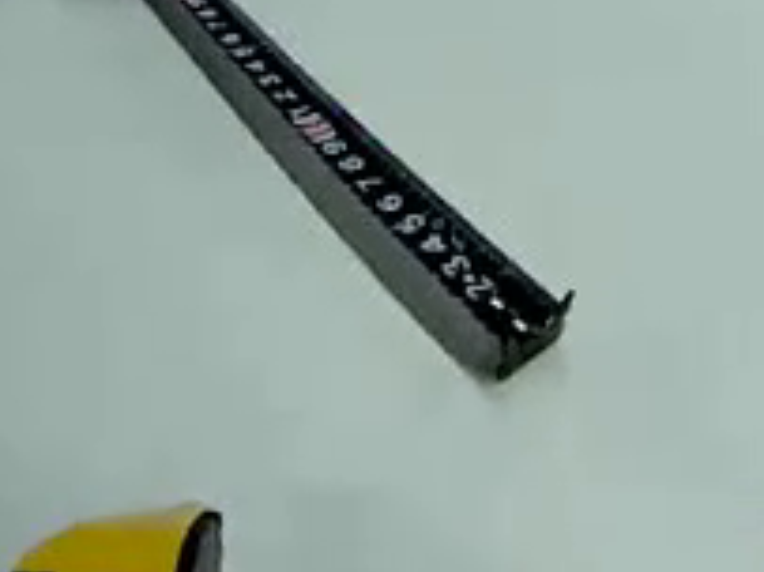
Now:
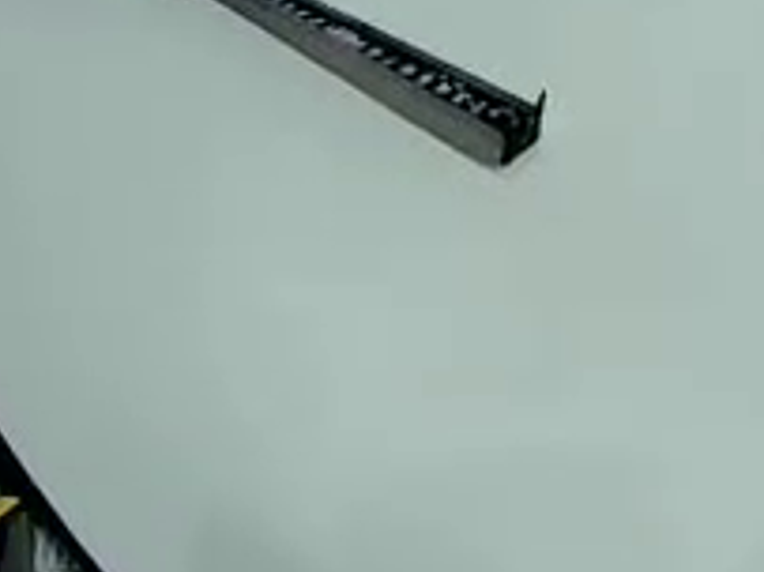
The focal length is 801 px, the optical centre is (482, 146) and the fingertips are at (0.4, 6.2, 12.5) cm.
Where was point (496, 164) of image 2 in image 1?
[489, 376]
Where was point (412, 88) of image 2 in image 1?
[388, 236]
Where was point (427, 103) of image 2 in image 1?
[405, 265]
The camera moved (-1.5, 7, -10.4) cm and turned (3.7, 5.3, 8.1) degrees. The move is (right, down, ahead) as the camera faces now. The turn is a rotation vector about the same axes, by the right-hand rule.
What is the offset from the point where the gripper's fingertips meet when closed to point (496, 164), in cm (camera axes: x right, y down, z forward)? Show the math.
In image 1: (489, 376)
Lens distortion: small
With the camera's turn undone = (489, 376) rotated by (-3.7, -5.3, -8.1) degrees = (451, 435)
Parallax in y = 435 - 164 = 271 px
Pixels from centre = 435 - 146 = 289 px
Depth = (focal length × move down - pixels from centre × move ahead) / parallax = (801 × 7 - 289 × (-10.4)) / 271 = (5607 - (-3005.6)) / 271 = 8612.6 / 271 = 31.8 cm
Right of the camera = (x - centre x) × depth / focal length = (496 - 482) × 31.8 / 801 = 0.6 cm
Down from the camera = (y - centre y) × depth / focal length = (164 - 146) × 31.8 / 801 = 0.7 cm
Offset = (right, down, depth) - fingertips = (0.6, 0.7, 31.8) - (0.4, 6.2, 12.5) = (0.2, -5.5, 19.3) cm
Between the fingers? no
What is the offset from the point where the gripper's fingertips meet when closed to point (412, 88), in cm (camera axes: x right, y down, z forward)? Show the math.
In image 1: (388, 236)
Lens distortion: small
With the camera's turn undone = (388, 236) rotated by (-3.7, -5.3, -8.1) degrees = (329, 308)
Parallax in y = 308 - 88 = 220 px
Pixels from centre = 308 - 146 = 162 px
Depth = (focal length × move down - pixels from centre × move ahead) / parallax = (801 × 7 - 162 × (-10.4)) / 220 = (5607 - (-1684.8)) / 220 = 7291.8 / 220 = 33.1 cm
Right of the camera = (x - centre x) × depth / focal length = (412 - 482) × 33.1 / 801 = -2.9 cm
Down from the camera = (y - centre y) × depth / focal length = (88 - 146) × 33.1 / 801 = -2.4 cm
Offset = (right, down, depth) - fingertips = (-2.9, -2.4, 33.1) - (0.4, 6.2, 12.5) = (-3.3, -8.6, 20.6) cm
Between the fingers? no
